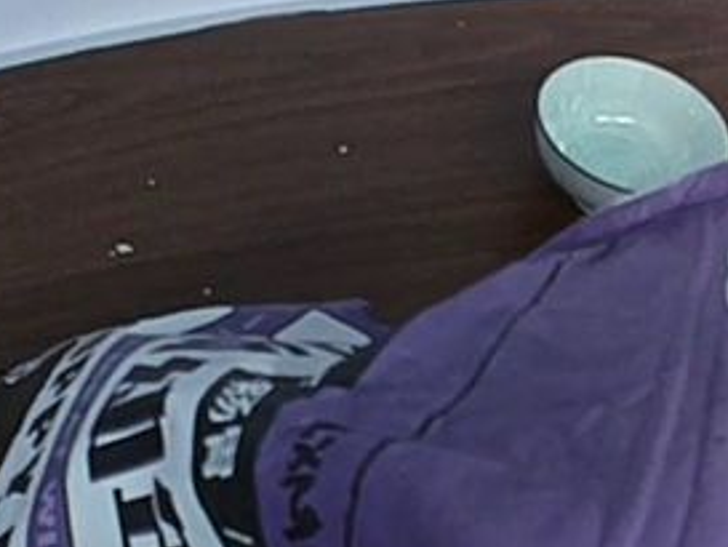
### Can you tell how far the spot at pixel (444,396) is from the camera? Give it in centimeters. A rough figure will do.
12 cm

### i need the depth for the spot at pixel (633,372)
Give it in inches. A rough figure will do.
5 in

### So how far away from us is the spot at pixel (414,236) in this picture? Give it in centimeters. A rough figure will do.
48 cm

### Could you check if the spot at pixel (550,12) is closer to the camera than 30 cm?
No

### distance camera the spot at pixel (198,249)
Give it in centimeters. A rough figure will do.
47 cm

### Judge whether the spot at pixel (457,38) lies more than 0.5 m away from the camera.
Yes

